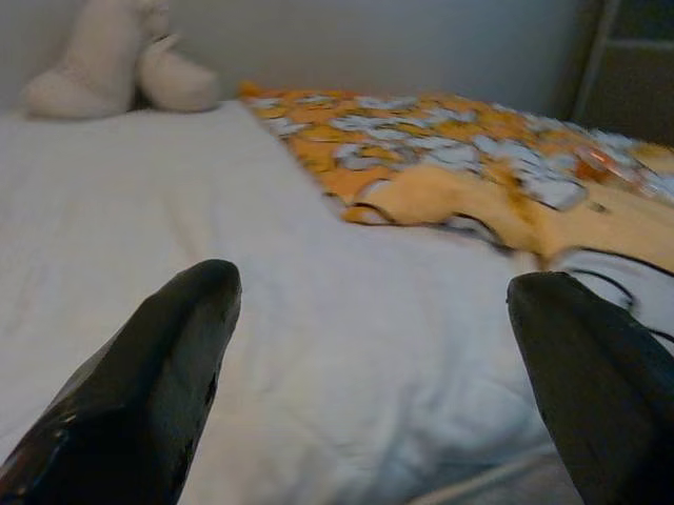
Between point (278, 139) and point (573, 315), the lens is nearest to point (573, 315).
Between point (73, 203) and point (38, 108), the lens is nearest to point (73, 203).
Between point (180, 337) and point (370, 214), the lens is nearest to point (180, 337).
The segment joining point (180, 337) and point (73, 203) has a length of 653 millimeters.
The range from the camera to point (200, 218) is 581 millimeters.
A string stretched from point (278, 139) to point (573, 315) would measure 901 millimeters.
